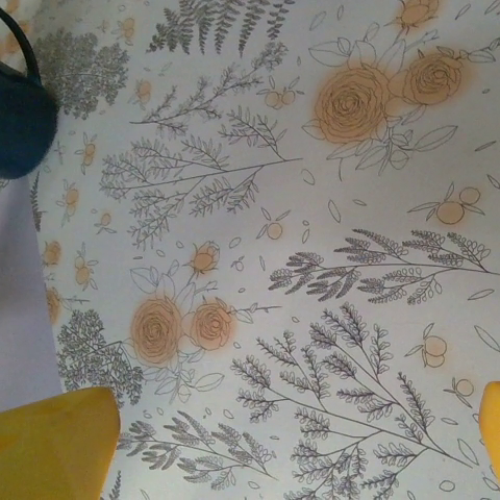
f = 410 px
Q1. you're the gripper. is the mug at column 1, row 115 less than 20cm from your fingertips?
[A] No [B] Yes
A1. [A] No

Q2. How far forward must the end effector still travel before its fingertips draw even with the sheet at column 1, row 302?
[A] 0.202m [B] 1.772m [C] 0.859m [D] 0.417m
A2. [A] 0.202m

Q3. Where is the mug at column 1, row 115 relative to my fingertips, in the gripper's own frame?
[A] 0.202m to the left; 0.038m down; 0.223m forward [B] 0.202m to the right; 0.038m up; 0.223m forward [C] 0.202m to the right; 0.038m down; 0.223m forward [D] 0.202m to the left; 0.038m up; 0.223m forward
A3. [D] 0.202m to the left; 0.038m up; 0.223m forward

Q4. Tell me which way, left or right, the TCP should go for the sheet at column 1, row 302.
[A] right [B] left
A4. [B] left

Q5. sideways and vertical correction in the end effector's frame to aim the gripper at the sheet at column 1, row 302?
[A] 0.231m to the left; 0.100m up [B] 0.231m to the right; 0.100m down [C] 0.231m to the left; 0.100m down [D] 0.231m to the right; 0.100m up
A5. [C] 0.231m to the left; 0.100m down

